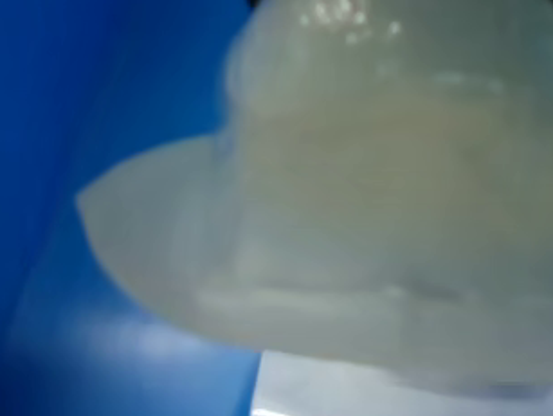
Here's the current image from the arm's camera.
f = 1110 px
### Estimate the distance that separates the point at <130, 168> and the point at <94, 166>. Measure in cm. Digits only.
0.9

### Estimate the distance that separates the point at <0, 307> and the point at <4, 81>. Measure in cm. Digits only.
5.5

### Estimate the distance that separates the point at <67, 222> and the point at <112, 117>. Measure in cm. Digits only.
2.9

### Along the viewing direction, how far away is the point at <94, 166>? Measure in cm. Digits only.
27.2

### Figure out whether the point at <112, 117> or the point at <4, 81> is nearer the camera.
point at <4, 81>

